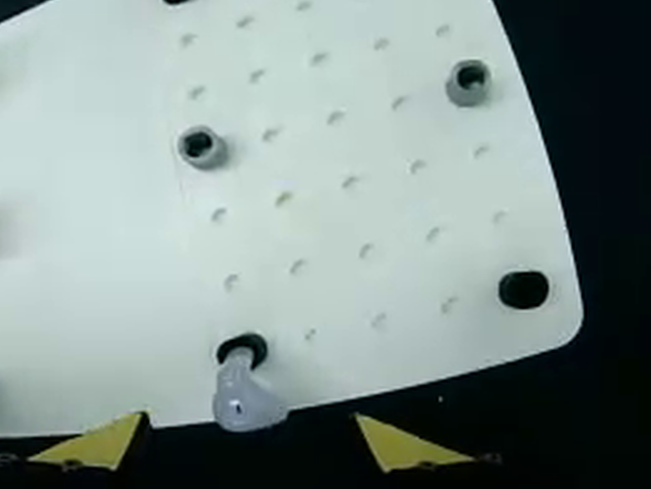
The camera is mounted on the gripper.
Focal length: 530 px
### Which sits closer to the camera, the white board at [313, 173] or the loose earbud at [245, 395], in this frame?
That would be the loose earbud.

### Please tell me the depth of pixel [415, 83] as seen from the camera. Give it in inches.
6.0 in from the camera.

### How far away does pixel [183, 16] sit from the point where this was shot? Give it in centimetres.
Roughly 15.9 cm from the viewpoint.

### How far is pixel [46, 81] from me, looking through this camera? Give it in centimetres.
Close to 16.2 cm.

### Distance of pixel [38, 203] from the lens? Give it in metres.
That's 0.159 m.

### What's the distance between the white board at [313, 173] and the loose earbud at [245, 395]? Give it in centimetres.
Close to 6.6 cm.

